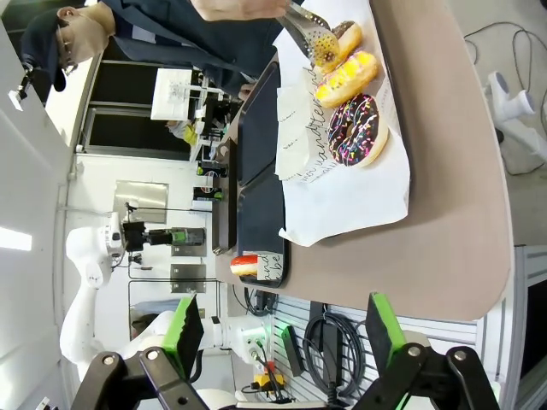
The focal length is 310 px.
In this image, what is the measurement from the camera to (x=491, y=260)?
205mm

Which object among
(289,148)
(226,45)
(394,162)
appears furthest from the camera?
(226,45)

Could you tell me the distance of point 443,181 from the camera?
0.850ft

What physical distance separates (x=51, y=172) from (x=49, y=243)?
83.7 centimetres

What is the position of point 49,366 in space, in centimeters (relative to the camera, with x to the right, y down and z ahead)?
(-256.7, 177.5, 269.7)

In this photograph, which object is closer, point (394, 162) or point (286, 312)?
point (394, 162)

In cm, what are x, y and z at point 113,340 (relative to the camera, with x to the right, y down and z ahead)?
(-200.3, 161.8, 345.1)

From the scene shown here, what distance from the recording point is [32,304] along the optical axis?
2.533 metres

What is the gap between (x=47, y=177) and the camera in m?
2.945

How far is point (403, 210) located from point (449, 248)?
56 mm

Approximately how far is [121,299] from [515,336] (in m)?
4.060

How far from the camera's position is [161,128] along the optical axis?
405.8 centimetres

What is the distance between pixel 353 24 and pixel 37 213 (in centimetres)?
358.6

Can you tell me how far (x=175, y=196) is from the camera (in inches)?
158.03

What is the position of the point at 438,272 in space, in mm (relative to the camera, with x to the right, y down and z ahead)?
(159, 55, 261)

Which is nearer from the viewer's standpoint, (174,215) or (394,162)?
(394,162)

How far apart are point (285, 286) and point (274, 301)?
0.443 meters

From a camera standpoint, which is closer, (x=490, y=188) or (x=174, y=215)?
(x=490, y=188)

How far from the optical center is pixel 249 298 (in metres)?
1.124

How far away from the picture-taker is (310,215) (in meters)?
0.461

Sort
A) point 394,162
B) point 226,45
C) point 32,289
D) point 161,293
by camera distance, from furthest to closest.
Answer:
1. point 161,293
2. point 32,289
3. point 226,45
4. point 394,162

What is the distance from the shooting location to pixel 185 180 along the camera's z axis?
408.1 cm

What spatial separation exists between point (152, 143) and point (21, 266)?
2.370m
